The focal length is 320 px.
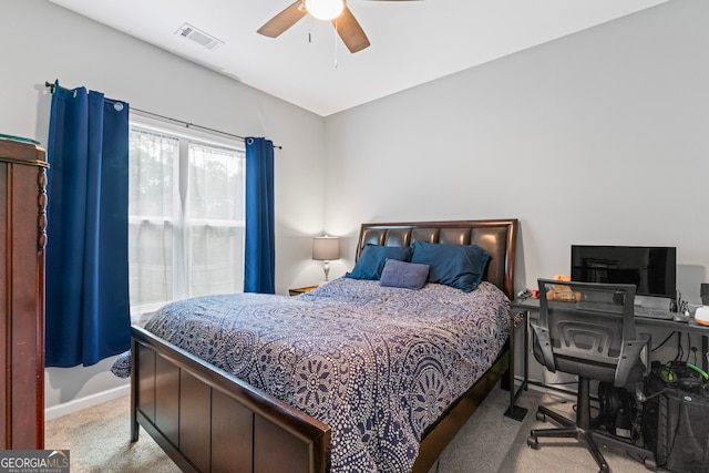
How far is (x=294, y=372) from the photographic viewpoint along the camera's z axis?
1.22 metres

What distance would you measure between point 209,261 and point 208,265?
1.4 inches

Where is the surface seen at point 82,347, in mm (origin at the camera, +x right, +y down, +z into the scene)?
(-2017, 821, 2369)

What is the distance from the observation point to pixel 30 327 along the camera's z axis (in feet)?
2.34

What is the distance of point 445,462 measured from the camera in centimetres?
184

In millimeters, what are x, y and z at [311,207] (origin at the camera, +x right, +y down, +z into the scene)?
(-580, -392, 4344)

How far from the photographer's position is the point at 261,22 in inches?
98.6

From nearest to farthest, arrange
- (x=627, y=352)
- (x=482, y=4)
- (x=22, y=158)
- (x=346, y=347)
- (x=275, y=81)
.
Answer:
(x=22, y=158), (x=346, y=347), (x=627, y=352), (x=482, y=4), (x=275, y=81)

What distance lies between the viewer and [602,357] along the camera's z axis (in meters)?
1.82

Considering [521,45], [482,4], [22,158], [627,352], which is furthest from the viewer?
[521,45]

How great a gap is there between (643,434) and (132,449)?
3109 millimetres

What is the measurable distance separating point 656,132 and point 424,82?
2064 mm

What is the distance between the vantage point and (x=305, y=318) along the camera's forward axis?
5.75 feet

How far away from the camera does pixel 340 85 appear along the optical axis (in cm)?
357

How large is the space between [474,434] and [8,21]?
13.7 feet

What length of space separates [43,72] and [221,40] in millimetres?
1279

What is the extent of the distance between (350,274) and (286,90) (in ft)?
7.34

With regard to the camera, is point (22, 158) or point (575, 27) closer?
point (22, 158)

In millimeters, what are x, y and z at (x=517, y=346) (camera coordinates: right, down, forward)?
(1486, 998, 2906)

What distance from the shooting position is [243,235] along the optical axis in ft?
11.8

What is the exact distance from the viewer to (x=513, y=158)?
295 cm

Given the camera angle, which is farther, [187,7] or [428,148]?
[428,148]

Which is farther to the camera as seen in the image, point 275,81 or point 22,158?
point 275,81
